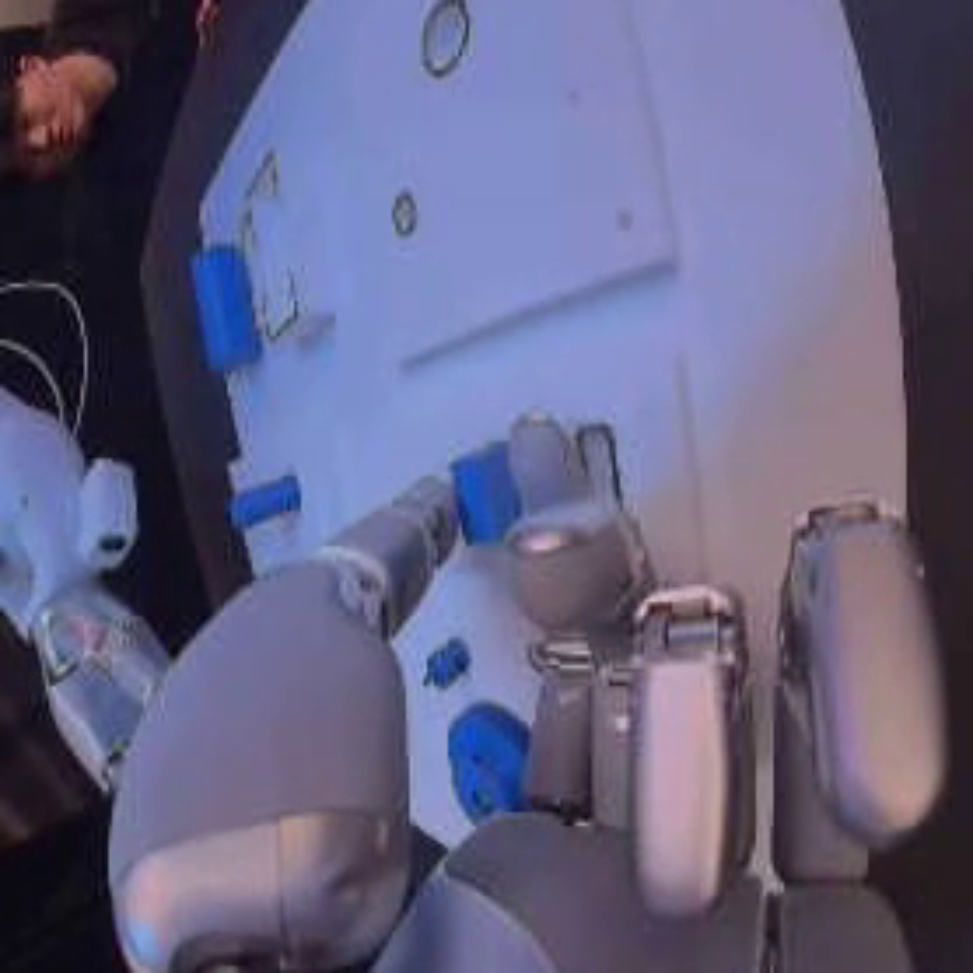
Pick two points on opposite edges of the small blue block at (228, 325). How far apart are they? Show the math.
Physical size ≈ 6.5 cm
Opposite edges: (214, 246), (237, 370)
Size in pixels = √((237 - 214)² + (370 - 246)²) = 126 px
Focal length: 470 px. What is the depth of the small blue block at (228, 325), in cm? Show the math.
Distance = focal length × physical size / size in pixels = 470 × 6.5 / 126 = 24.2 cm
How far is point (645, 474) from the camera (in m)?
0.123
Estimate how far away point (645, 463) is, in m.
0.123
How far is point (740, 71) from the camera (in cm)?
8.2
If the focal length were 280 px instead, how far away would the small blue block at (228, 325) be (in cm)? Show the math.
Distance = focal length × physical size / size in pixels = 280 × 6.5 / 126 = 14.4 cm
